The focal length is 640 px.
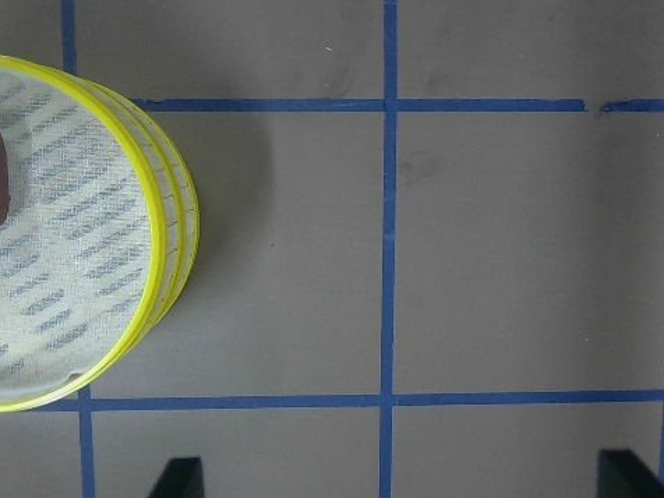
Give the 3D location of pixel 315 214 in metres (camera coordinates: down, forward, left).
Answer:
(-0.027, 0.504, 0.012)

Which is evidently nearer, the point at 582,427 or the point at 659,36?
the point at 659,36

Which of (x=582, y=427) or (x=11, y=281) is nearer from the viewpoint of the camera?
(x=11, y=281)

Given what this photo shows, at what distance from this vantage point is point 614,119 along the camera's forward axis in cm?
49.4

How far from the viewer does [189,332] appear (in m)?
0.519

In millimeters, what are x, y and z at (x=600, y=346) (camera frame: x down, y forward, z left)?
(80, 523, -219)

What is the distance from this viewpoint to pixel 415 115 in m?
0.492

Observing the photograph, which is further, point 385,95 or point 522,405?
point 522,405

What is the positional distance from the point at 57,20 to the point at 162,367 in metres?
0.277

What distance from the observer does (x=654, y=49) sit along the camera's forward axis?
0.485 m

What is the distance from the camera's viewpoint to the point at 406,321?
519 mm

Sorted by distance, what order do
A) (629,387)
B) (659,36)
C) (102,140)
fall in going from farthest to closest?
1. (629,387)
2. (659,36)
3. (102,140)

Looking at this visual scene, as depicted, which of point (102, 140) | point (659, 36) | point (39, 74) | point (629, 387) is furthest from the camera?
point (629, 387)

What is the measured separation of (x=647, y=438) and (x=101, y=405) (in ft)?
1.478

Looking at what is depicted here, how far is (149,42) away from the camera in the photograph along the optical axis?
482mm

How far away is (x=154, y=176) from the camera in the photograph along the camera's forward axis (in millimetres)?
389

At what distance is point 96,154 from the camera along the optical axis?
1.348ft

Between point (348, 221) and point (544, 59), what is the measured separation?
19.6 cm

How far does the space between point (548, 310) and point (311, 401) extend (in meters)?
0.205

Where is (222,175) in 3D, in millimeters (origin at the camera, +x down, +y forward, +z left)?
(-57, 498, 84)

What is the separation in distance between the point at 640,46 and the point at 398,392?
0.333 meters

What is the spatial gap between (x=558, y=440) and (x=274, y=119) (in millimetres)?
350

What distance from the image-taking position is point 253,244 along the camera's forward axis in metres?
0.507
